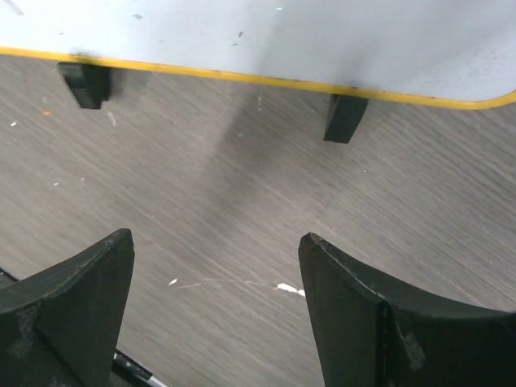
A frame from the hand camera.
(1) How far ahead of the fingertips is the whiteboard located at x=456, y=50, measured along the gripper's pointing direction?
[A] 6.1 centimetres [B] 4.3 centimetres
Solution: [B] 4.3 centimetres
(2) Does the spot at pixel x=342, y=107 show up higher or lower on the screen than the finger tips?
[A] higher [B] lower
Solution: [A] higher
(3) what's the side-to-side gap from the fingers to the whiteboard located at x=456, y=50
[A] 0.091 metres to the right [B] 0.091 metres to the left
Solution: [A] 0.091 metres to the right
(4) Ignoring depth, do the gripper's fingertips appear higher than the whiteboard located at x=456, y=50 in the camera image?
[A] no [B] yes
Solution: [A] no
